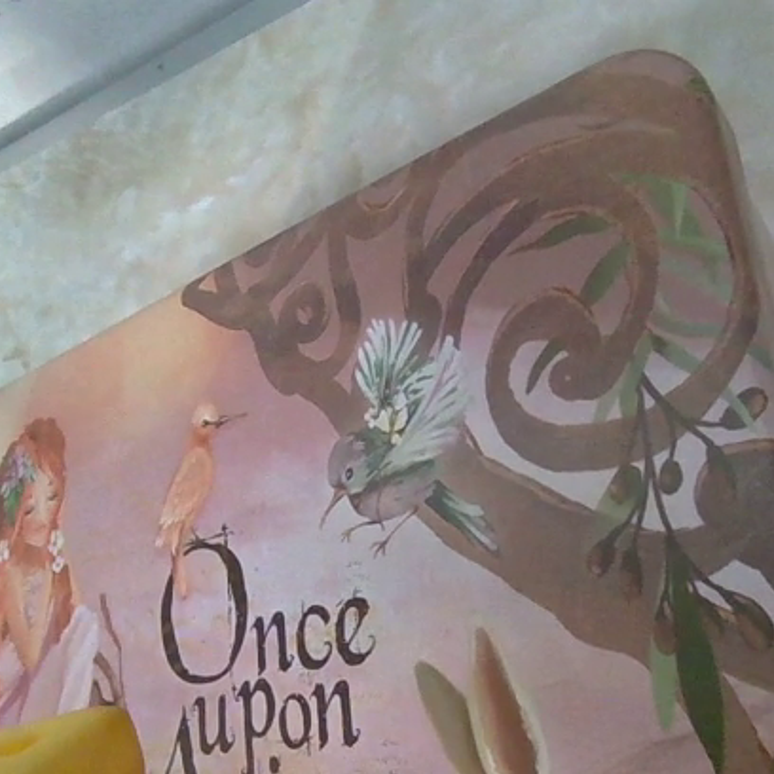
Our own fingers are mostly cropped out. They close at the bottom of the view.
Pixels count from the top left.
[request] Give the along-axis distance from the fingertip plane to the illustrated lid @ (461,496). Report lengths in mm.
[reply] 30 mm.
